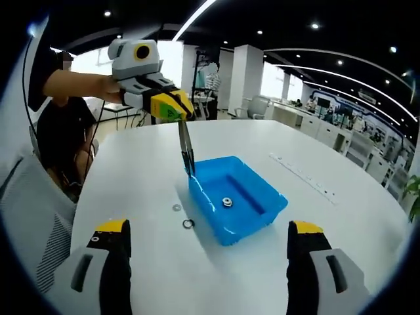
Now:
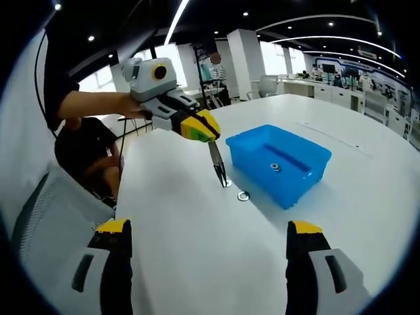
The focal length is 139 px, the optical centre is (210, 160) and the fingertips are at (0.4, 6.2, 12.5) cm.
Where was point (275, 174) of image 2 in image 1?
[225, 210]
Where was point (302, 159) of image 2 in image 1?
[260, 199]
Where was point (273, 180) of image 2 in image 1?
[221, 216]
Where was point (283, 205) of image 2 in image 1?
[223, 242]
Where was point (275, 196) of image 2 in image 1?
[218, 232]
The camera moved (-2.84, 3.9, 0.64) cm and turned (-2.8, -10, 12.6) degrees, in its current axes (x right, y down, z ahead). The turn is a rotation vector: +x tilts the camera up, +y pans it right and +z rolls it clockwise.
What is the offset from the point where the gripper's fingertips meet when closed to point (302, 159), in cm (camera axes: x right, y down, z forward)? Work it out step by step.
In image 1: (260, 199)
Lens distortion: too large to triangulate
Depth by eye ≈ 22.3 cm
Right of the camera ≈ 17.6 cm
Down from the camera ≈ -0.2 cm
From the fingertips = (right, down, depth) - fingertips = (17.6, -0.2, 22.3) - (0.4, 6.2, 12.5) = (17.2, -6.4, 9.8) cm
Between the fingers? no
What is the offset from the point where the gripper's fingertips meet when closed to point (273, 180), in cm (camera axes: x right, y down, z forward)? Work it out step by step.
In image 1: (221, 216)
Lens distortion: too large to triangulate
Depth by eye ≈ 17.0 cm
Right of the camera ≈ 8.4 cm
Down from the camera ≈ 2.8 cm
From the fingertips = (right, down, depth) - fingertips = (8.4, 2.8, 17.0) - (0.4, 6.2, 12.5) = (8.0, -3.4, 4.5) cm
Between the fingers? no
